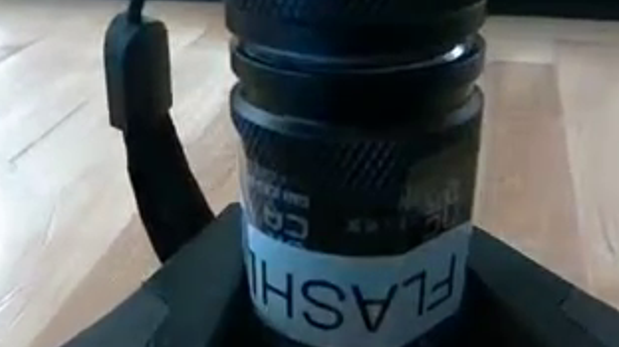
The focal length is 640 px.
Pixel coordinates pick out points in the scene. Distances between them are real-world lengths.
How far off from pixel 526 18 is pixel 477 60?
0.30 meters

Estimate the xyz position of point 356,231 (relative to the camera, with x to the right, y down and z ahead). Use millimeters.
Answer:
(5, 6, 68)

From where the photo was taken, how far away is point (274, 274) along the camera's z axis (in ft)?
0.24

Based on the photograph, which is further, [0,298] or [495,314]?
[0,298]

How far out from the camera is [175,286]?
75 mm

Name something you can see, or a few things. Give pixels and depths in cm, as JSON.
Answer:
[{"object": "flashlight", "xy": [352, 137], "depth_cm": 6.3}]

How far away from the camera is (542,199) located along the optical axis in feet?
0.68

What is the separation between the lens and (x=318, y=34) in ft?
0.20

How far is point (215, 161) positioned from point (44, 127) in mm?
82

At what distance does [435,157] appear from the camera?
0.218ft

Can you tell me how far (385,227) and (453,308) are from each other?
0.02 metres

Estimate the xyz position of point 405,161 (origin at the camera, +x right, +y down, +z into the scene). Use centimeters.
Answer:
(1.0, -0.1, 6.5)

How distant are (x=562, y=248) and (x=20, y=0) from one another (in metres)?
0.38

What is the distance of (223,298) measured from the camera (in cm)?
7.3

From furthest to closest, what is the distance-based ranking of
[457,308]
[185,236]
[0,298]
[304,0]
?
1. [0,298]
2. [185,236]
3. [457,308]
4. [304,0]

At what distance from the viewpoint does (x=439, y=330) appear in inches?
3.04

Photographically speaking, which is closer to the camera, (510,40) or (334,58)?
(334,58)

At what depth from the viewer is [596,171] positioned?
0.22 m
